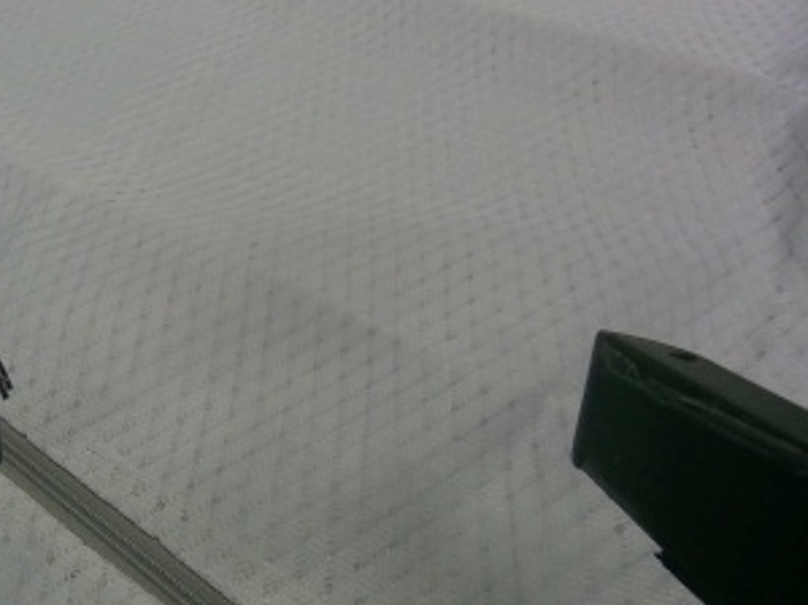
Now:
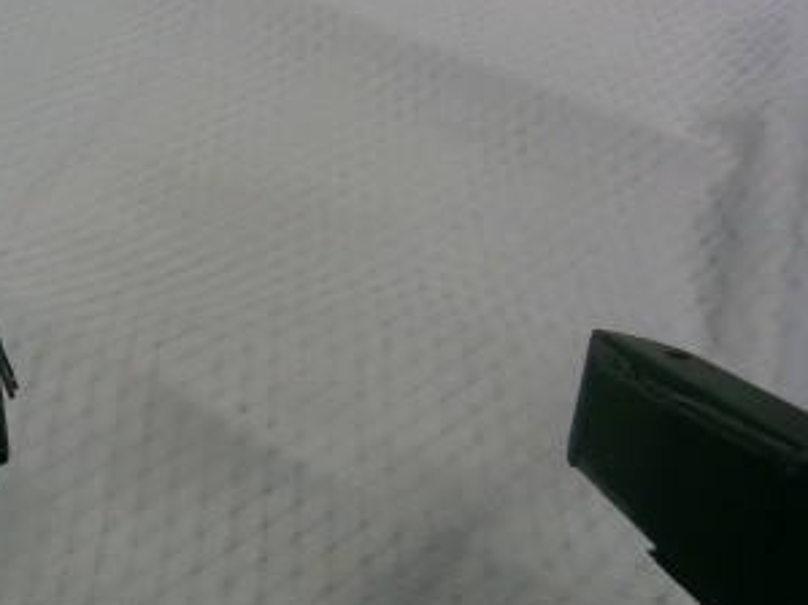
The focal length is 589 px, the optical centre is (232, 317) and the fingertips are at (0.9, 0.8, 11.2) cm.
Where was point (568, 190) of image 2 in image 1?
[643, 131]
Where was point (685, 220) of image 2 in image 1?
[761, 151]
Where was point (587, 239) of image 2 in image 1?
[661, 170]
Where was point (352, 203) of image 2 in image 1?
[435, 150]
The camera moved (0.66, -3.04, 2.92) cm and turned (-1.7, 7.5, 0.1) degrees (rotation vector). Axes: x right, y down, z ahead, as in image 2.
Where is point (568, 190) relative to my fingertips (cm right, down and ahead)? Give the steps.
Match in image 1: (643, 131)
Lens distortion: small
Without the rotation = (643, 131) rotated by (1.7, -7.5, -0.1) degrees = (540, 126)
Parallax in y = 126 - 190 = -64 px
Pixels from centre = 126 - 317 = -191 px
Depth = (focal length * move down - pixels from centre * move ahead) / parallax = (589 * (-3.04) - (-191) * 2.92) / (-64) = (-1790.56 - (-557.72)) / (-64) = -1232.84 / (-64) = 19.3 cm
Right of the camera: about 11.2 cm
Down from the camera: about -4.2 cm
From the fingertips = (right, down, depth) - fingertips = (11.2, -4.2, 19.3) - (0.9, 0.8, 11.2) = (10.3, -5.0, 8.1) cm
Between the fingers? no
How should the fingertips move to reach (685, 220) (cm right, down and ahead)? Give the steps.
Match in image 1: (761, 151)
Lens distortion: small
Without the rotation = (761, 151) rotated by (1.7, -7.5, -0.1) degrees = (639, 149)
Parallax in y = 149 - 220 = -71 px
Pixels from centre = 149 - 317 = -168 px
Depth = (focal length * move down - pixels from centre * move ahead) / parallax = (589 * (-3.04) - (-168) * 2.92) / (-71) = (-1790.56 - (-490.56)) / (-71) = -1300 / (-71) = 18.3 cm
Right of the camera: about 14.2 cm
Down from the camera: about -3.1 cm
From the fingertips = (right, down, depth) - fingertips = (14.2, -3.1, 18.3) - (0.9, 0.8, 11.2) = (13.3, -3.9, 7.1) cm
Between the fingers? no
